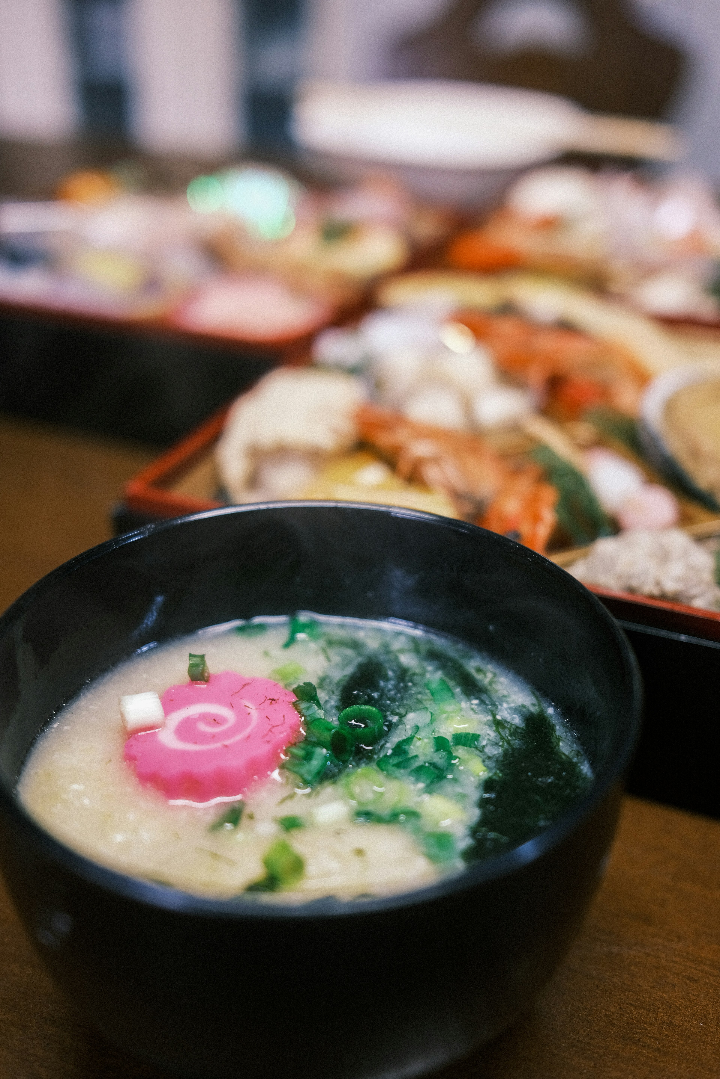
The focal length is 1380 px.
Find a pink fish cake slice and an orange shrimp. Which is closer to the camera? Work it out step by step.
Pink fish cake slice: at (215, 738), depth ≈ 26.8 cm
Orange shrimp: at (465, 474), depth ≈ 36.4 cm
Compare the depths: 26.8 < 36.4
Answer: pink fish cake slice
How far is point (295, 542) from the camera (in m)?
0.29
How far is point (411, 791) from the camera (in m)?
0.26
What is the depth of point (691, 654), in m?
0.30
